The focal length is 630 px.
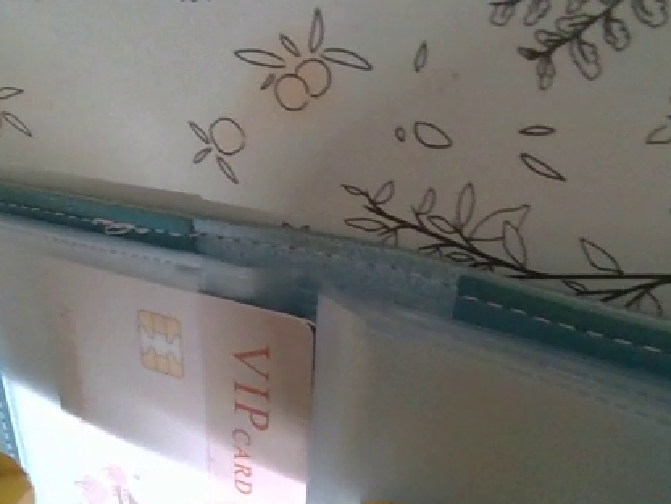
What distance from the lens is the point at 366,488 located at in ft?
0.305

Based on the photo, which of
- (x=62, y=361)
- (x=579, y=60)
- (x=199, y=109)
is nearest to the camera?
(x=579, y=60)

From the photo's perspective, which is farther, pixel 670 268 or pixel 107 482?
pixel 107 482

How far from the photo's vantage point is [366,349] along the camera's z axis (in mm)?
87

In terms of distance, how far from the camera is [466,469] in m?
0.085

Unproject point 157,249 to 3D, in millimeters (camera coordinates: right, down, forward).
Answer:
(-29, 0, 102)

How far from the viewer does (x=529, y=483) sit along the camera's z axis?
0.269 ft

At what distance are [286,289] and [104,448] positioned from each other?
57 mm

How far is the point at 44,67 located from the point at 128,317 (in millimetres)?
44

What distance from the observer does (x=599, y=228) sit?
0.259 ft

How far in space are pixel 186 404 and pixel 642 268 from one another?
7.3cm

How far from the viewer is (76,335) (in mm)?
113

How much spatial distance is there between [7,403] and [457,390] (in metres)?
0.101

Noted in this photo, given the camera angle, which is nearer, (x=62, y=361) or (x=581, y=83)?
(x=581, y=83)

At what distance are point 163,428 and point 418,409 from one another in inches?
1.98

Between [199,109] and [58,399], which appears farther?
[58,399]

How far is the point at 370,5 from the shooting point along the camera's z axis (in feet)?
0.264

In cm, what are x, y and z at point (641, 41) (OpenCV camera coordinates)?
(3.3, -2.3, 7.1)

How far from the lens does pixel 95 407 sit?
0.117m

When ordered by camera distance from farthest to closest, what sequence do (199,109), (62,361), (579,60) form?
(62,361) > (199,109) > (579,60)

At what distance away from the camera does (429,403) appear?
8.5 centimetres

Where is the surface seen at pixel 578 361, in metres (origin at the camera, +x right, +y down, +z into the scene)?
(0.030, 0.014, 0.079)
